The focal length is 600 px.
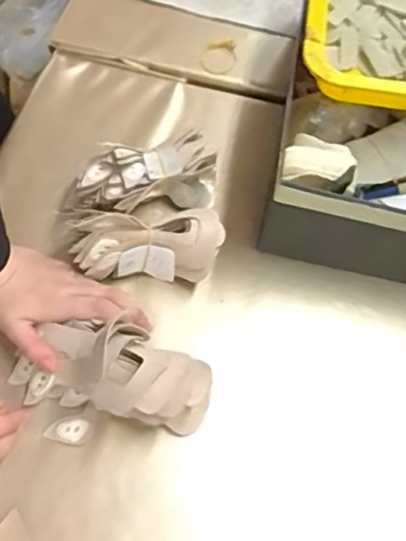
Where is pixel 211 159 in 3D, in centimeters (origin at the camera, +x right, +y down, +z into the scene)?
(0.7, -10.7, 57.4)

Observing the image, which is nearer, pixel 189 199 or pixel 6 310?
pixel 6 310

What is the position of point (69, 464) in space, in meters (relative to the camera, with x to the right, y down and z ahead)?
(-0.107, 0.155, 0.475)

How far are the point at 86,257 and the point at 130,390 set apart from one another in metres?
0.12

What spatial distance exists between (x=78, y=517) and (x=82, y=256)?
206 millimetres

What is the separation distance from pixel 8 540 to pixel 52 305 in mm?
178

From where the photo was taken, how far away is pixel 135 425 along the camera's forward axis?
499 millimetres

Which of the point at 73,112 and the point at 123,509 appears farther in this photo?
the point at 73,112

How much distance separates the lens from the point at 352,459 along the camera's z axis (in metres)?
0.53

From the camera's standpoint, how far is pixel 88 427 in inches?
19.26

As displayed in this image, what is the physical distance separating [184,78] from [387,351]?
0.36 m

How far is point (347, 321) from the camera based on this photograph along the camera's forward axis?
56.3 cm

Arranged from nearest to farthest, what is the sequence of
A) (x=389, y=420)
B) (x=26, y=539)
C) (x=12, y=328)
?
(x=26, y=539) < (x=12, y=328) < (x=389, y=420)

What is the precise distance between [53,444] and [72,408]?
0.03 m

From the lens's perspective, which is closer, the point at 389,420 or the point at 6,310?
the point at 6,310

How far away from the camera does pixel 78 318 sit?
0.49 m

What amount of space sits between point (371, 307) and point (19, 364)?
12.51 inches

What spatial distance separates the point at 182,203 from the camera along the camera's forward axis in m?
0.59

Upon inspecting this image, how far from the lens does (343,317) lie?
564 mm

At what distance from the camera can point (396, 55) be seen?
1.888 ft

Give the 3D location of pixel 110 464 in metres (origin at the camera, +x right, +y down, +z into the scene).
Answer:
(-0.075, 0.155, 0.482)

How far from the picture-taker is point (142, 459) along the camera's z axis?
1.608 ft

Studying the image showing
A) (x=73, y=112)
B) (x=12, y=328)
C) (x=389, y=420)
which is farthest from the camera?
(x=73, y=112)
